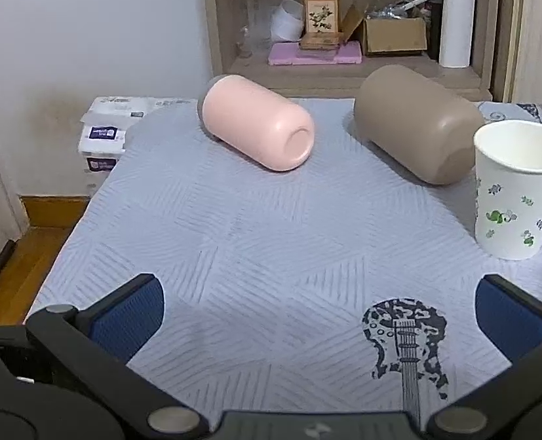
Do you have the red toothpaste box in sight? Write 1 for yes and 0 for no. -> 0
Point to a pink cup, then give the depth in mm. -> (255, 122), 404 millimeters
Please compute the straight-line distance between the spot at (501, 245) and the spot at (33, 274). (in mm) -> Estimated: 1463 millimeters.
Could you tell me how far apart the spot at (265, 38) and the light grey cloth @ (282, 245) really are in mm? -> Estimated: 706 millimeters.
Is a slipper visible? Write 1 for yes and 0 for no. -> 0
